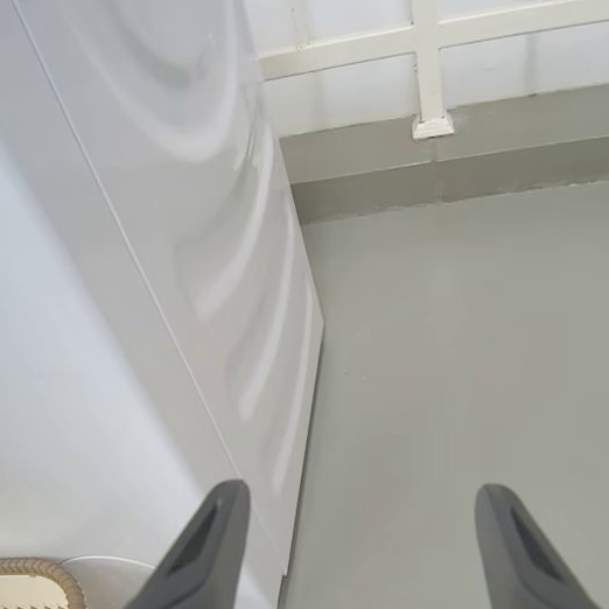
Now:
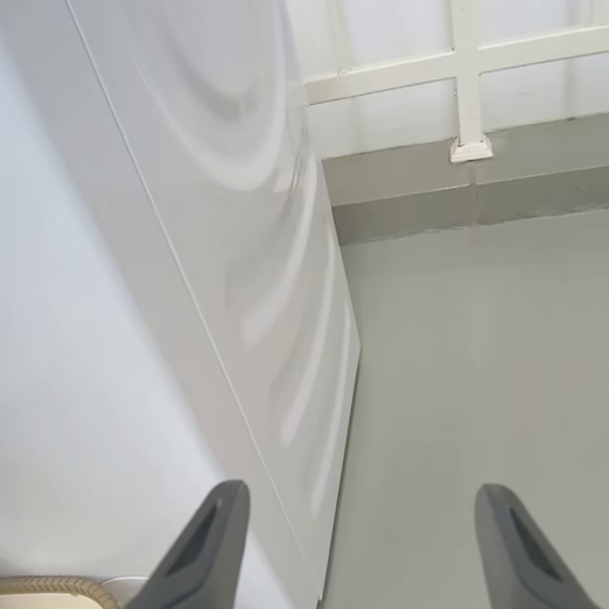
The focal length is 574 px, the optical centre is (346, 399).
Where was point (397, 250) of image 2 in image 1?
[360, 227]
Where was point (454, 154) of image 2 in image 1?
[415, 131]
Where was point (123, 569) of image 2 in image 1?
[84, 550]
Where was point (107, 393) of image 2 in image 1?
[55, 369]
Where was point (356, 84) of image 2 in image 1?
[316, 58]
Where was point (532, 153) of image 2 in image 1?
[494, 129]
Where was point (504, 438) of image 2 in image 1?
[466, 412]
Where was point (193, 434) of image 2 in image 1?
[145, 410]
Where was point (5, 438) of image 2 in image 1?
out of view
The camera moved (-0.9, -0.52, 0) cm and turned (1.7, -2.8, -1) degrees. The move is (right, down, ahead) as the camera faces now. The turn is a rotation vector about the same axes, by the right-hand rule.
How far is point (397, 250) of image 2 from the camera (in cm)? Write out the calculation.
Match in image 1: (360, 227)
Lens distortion: small
Without the rotation = (360, 227) rotated by (-1.7, 2.8, 1) degrees = (391, 246)
Parallax in x = 391 - 397 = -6 px, too small to triangulate
Estimated depth ~ 87.6 cm
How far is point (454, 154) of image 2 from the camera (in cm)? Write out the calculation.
Match in image 1: (415, 131)
Lens distortion: small
Without the rotation = (415, 131) rotated by (-1.7, 2.8, 1) degrees = (447, 151)
Parallax in x = 447 - 454 = -7 px, too small to triangulate
Estimated depth ~ 90.1 cm
